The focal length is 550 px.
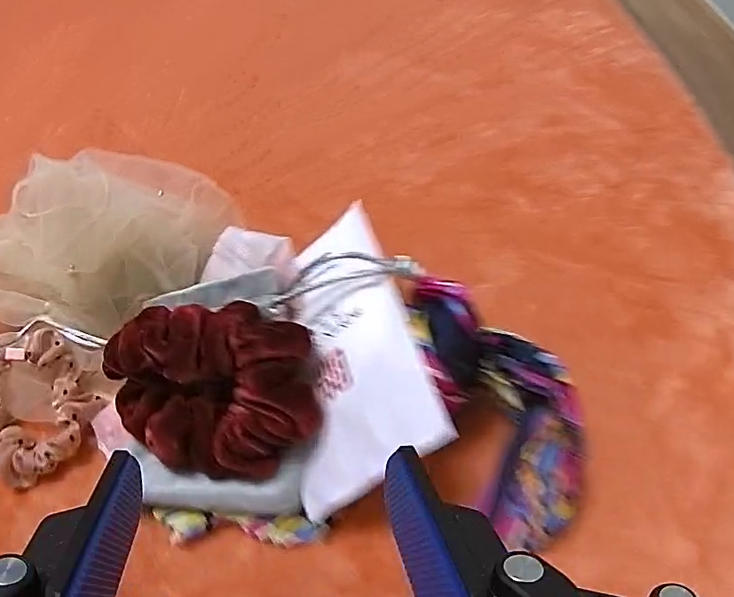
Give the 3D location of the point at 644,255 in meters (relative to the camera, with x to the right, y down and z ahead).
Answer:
(0.139, -0.022, 0.249)

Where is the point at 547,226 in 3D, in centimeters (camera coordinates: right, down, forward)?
(9.1, -3.6, 26.4)

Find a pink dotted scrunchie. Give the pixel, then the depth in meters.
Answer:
[20,406], 0.221 meters

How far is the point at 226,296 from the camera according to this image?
0.688 feet

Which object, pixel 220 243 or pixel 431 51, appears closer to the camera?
pixel 220 243

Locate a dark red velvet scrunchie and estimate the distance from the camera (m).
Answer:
(216, 397), 0.193 m

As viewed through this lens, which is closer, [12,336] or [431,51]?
[12,336]

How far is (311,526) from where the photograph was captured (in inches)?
7.49

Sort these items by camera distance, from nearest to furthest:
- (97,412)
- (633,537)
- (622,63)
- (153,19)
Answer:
(633,537)
(97,412)
(622,63)
(153,19)

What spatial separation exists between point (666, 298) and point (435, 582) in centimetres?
20.3

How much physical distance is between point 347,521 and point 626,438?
4.55 inches

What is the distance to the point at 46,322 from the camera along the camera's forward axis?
230mm

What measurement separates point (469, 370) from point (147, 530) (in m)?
0.14

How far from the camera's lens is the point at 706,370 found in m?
0.21

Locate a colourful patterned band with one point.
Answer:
[535,433]

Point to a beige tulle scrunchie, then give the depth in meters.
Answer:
(100, 237), 0.210 meters

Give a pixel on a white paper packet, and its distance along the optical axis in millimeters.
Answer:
[367,406], 177 millimeters

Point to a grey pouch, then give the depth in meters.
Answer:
[216,486], 0.191 meters

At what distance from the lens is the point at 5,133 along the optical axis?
1.267ft

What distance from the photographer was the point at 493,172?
28.9cm

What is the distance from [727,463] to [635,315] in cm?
7.9

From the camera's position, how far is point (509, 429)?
0.21 metres

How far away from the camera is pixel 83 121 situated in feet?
1.22
